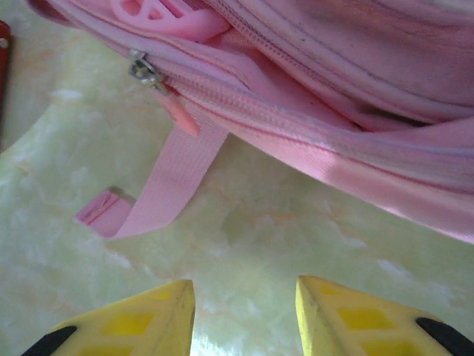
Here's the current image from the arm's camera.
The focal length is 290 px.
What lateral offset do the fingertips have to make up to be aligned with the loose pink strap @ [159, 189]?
Something like 46 mm left.

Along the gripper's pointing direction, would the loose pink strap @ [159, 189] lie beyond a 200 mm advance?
No.

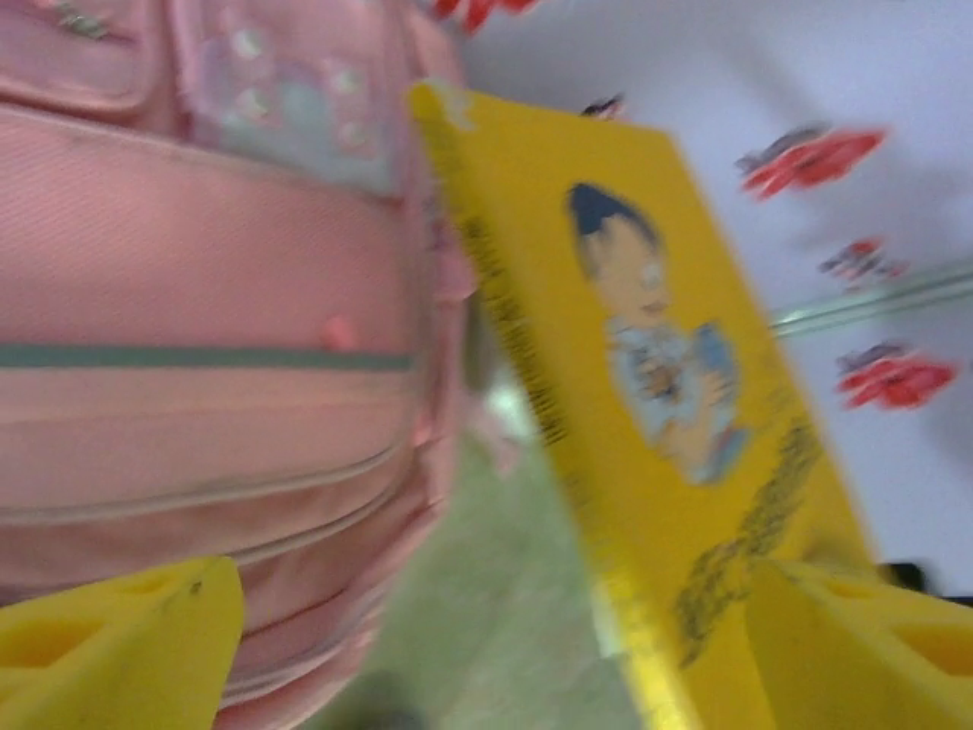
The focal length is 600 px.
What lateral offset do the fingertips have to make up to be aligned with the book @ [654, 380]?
Something like 47 mm right.

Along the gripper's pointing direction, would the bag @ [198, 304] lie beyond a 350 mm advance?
No.

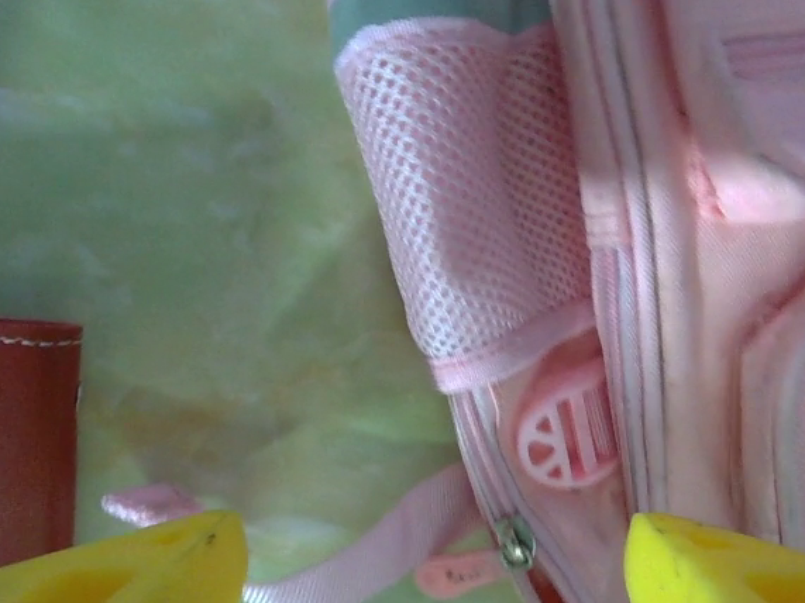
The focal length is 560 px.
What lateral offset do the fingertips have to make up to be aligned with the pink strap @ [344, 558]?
Something like 24 mm left.

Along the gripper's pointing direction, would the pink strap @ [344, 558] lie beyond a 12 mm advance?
Yes.

